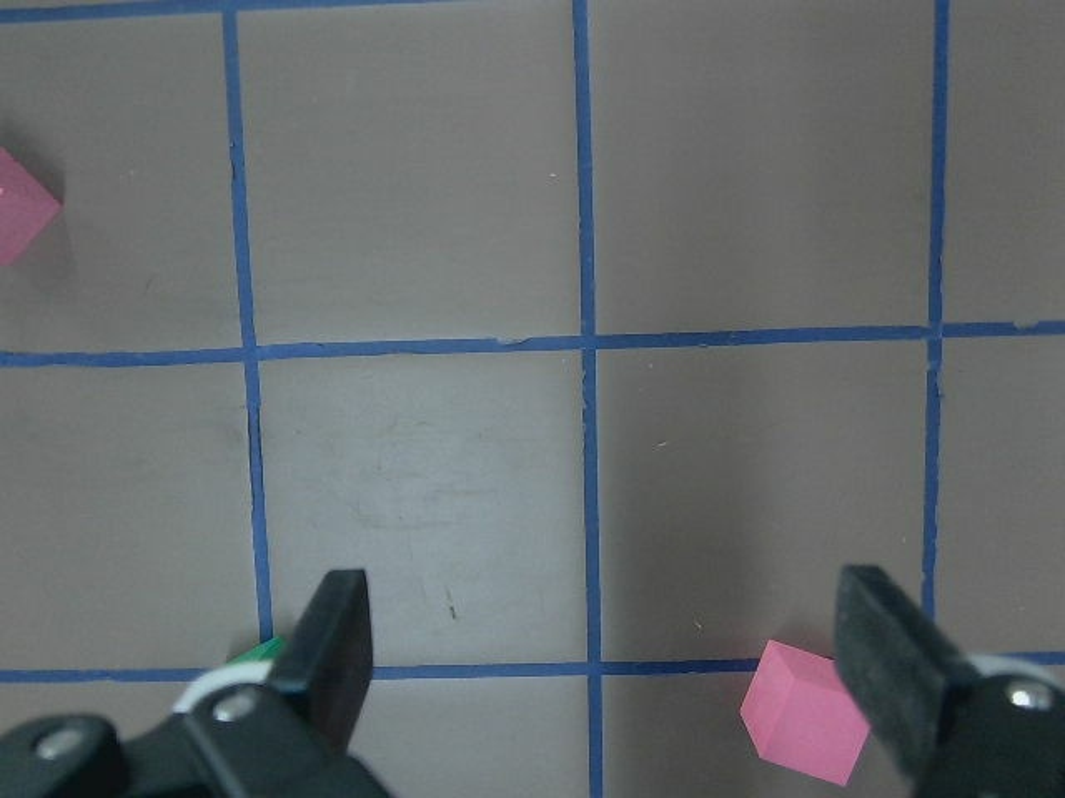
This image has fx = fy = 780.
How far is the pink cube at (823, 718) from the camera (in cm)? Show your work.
Actual size ≈ 7.9 cm
Edge pixels: (749, 691), (867, 735)
Apparent size = √((867 - 749)² + (735 - 691)²) = 126 px
Depth = focal length · actual size / apparent size = 780 · 7.9 / 126 = 48.9 cm
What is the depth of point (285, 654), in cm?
11.4
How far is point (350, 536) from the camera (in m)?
0.557
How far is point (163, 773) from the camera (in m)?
0.096
